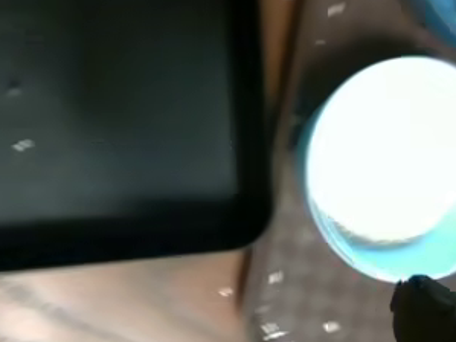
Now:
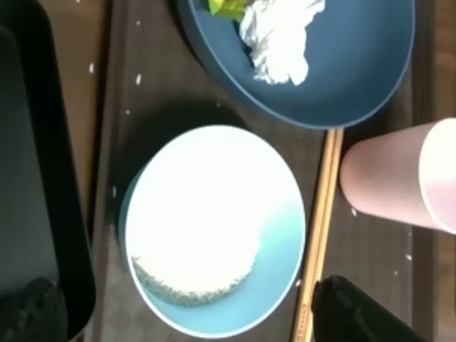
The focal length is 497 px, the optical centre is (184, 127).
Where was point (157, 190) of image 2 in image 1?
[345, 117]
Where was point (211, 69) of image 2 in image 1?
[418, 1]
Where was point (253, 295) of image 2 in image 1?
[434, 251]
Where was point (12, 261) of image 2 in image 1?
[194, 170]
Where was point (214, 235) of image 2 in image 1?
[398, 181]
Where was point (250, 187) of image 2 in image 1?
[447, 134]
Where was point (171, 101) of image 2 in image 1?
[367, 36]
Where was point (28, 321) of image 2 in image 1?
on the gripper
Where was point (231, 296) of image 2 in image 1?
[408, 248]
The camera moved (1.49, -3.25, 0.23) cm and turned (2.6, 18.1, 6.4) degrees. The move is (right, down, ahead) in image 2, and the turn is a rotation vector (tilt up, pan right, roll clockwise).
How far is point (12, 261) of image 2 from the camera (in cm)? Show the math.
In image 1: (194, 170)
Lens distortion: small
With the camera's turn undone = (194, 170) rotated by (-2.6, -18.1, -6.4) degrees = (39, 203)
Shift in y = 203 - 261 = -58 px
Pixels from centre = 203 - 127 = 76 px
Depth = (focal length · move down - pixels from centre · move ahead) / shift = (497 · (-3.25) - 76 · 0.23) / (-58) = (-1615.25 - 17.48) / (-58) = -1632.73 / (-58) = 28.2 cm
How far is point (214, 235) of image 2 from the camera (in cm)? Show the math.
In image 1: (398, 181)
Lens distortion: small
With the camera's turn undone = (398, 181) rotated by (-2.6, -18.1, -6.4) degrees = (235, 185)
Shift in y = 185 - 235 = -50 px
Pixels from centre = 185 - 127 = 58 px
Depth = (focal length · move down - pixels from centre · move ahead) / shift = (497 · (-3.25) - 58 · 0.23) / (-50) = (-1615.25 - 13.34) / (-50) = -1628.59 / (-50) = 32.6 cm
